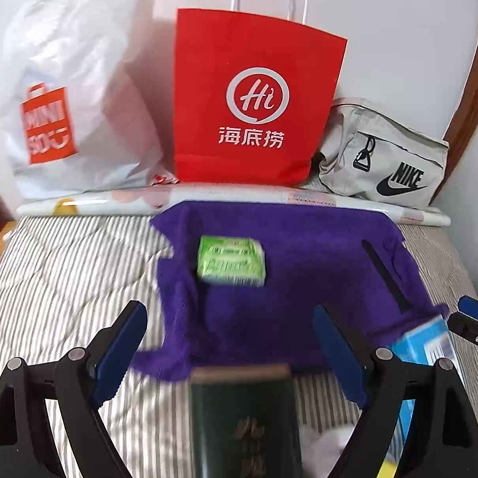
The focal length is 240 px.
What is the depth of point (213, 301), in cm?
25.7
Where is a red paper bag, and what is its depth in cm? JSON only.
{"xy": [254, 111], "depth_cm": 30.1}
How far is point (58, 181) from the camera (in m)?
0.27
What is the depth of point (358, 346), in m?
0.07
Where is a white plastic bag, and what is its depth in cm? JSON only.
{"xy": [76, 115], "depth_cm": 21.1}
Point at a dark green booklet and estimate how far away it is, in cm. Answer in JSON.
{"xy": [246, 419], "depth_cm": 13.5}
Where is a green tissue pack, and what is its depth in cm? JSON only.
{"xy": [231, 260], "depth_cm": 26.4}
